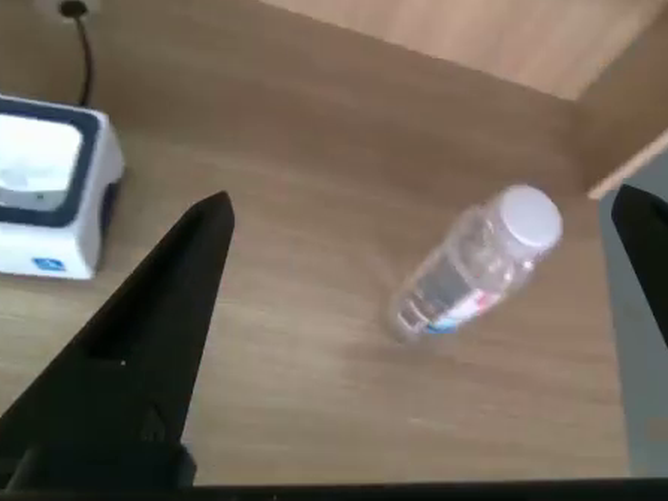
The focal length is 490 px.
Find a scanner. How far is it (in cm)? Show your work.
Location: (17, 187)
Opposite edges: (6, 272), (32, 101)
Size in pixels = √((32 − 6)² + (272 − 101)²) = 173 px
Real size ≈ 11.9 cm
Depth = focal length × real size / size in pixels = 490 × 11.9 / 173 = 33.7 cm
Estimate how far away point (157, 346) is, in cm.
7.8
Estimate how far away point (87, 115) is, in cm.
34.7
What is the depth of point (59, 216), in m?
0.32
